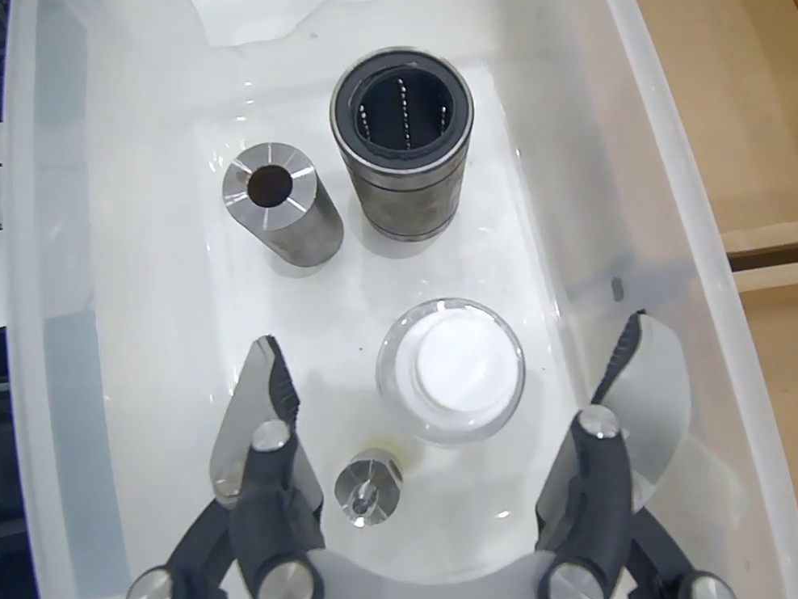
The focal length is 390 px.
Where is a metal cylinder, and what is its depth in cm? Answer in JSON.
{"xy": [402, 107], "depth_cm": 15.2}
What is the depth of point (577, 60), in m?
0.14
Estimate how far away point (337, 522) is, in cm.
18.6
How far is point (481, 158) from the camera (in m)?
0.21
